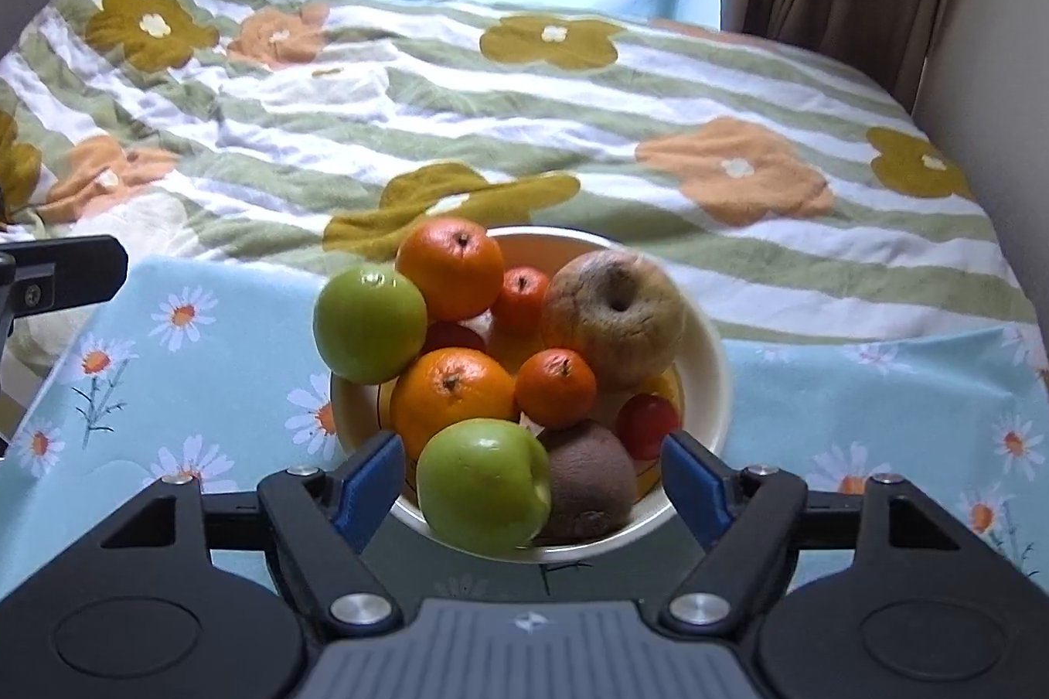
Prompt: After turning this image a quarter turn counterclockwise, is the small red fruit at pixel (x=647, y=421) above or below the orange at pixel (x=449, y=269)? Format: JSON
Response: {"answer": "above"}

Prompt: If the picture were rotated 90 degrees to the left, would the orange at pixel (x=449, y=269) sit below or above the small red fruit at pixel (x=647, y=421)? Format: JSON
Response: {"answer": "below"}

